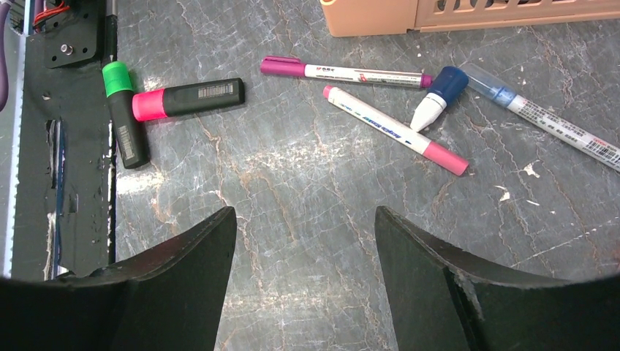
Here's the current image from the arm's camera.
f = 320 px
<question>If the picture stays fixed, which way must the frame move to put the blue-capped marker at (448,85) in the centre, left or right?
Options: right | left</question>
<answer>right</answer>
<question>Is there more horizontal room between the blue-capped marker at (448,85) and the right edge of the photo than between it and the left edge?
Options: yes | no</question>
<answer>no</answer>
